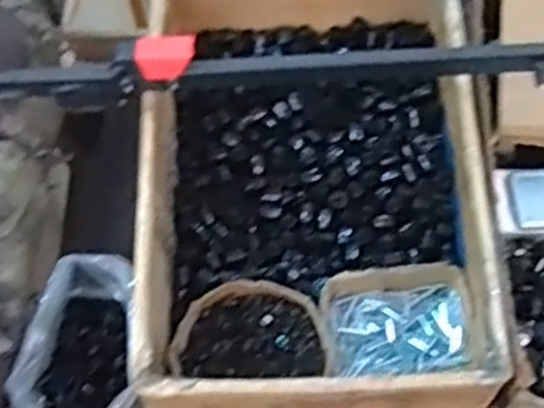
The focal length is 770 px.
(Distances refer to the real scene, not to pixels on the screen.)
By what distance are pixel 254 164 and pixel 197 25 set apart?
0.651 feet

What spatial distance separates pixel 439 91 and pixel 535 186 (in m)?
0.165

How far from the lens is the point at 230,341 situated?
818 millimetres

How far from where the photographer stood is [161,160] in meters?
0.837

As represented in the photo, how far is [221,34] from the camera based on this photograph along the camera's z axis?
99.5 cm

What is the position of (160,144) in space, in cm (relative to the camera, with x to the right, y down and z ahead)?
(-11.8, -6.2, 83.6)

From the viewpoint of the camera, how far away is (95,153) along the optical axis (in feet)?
3.503

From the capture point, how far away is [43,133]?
88.1cm

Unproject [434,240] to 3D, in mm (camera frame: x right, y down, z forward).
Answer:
(183, 42, 864)

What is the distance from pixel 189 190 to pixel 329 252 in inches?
7.15

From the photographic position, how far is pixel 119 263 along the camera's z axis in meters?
0.811

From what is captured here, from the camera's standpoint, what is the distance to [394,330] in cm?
83.0

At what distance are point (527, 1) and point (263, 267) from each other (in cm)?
48.1

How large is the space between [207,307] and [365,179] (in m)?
0.241

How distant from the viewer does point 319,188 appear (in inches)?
36.22

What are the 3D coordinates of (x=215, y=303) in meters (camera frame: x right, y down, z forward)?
(-0.062, 0.110, 0.842)

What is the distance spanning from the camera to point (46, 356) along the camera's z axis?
0.778 meters

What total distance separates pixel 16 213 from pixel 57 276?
2.99 inches
